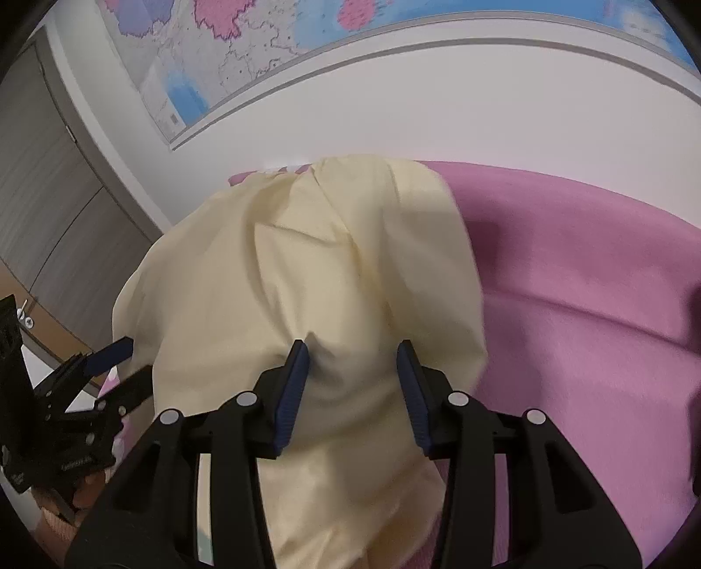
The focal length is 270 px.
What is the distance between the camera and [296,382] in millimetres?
95

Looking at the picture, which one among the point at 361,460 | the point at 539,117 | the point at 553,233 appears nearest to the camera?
the point at 361,460

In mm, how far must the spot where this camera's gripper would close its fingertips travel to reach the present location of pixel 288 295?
45

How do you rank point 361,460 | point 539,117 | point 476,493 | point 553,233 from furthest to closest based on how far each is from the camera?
point 553,233 → point 539,117 → point 361,460 → point 476,493

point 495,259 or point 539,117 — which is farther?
point 495,259

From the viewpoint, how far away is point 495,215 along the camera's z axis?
0.555ft

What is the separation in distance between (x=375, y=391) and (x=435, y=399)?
36mm

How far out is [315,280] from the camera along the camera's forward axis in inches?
5.06

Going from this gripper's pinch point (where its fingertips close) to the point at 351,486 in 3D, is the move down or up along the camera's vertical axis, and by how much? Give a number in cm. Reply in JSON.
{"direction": "down", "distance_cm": 4.9}

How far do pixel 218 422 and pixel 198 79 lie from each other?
41.0cm

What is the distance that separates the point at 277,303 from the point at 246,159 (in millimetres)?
310

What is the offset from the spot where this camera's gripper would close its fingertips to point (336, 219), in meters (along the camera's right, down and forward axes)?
(-0.010, -0.072, 0.016)

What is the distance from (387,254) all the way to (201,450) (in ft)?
0.370

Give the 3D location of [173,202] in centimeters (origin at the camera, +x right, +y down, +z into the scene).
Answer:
(-59.5, -27.1, 72.0)

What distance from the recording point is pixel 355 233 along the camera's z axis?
5.37 inches

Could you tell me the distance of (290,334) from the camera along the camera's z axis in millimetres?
122

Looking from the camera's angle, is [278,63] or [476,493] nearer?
[476,493]

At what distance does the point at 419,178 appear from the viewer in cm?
16.0

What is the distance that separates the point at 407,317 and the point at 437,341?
0.018 m

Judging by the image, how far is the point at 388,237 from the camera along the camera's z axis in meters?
0.132

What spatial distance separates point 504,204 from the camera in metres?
0.162

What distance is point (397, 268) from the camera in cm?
12.5

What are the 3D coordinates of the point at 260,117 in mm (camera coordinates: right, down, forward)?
(-111, -200, 265)

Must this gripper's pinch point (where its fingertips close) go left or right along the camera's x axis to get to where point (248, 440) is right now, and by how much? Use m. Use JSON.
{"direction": "left", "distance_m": 0.031}

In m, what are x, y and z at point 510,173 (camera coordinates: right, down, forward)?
(0.105, -0.074, 0.147)
